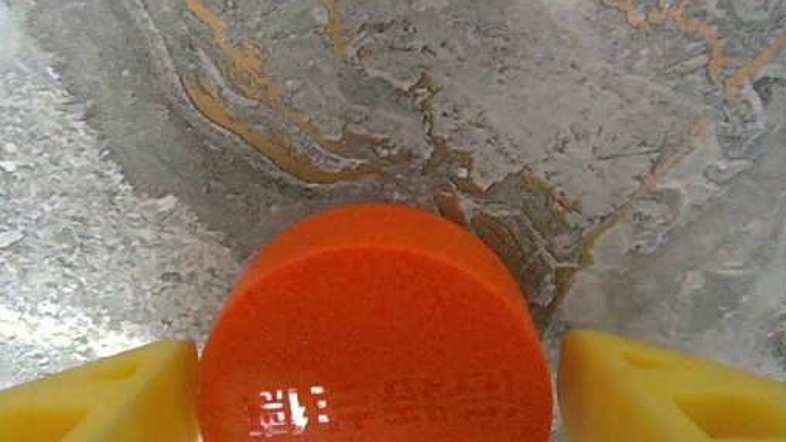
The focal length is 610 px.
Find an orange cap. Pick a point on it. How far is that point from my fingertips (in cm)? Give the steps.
Where the fingertips would meet: at (380, 363), depth ≈ 9.3 cm
Orange cap: at (373, 367), depth ≈ 8.2 cm
Ahead = object depth − fingertip depth = 8.2 − 9.3 = -1.1 cm
Right of the fingertips ≈ -0.1 cm
Down from the fingertips ≈ -0.4 cm
Distance = √(ahead² + right² + down²) = √((-1.1)² + (-0.1)² + (-0.4)²) = 1.2 cm
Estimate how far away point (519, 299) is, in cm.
8.8
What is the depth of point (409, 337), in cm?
8.1
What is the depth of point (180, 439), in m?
0.09
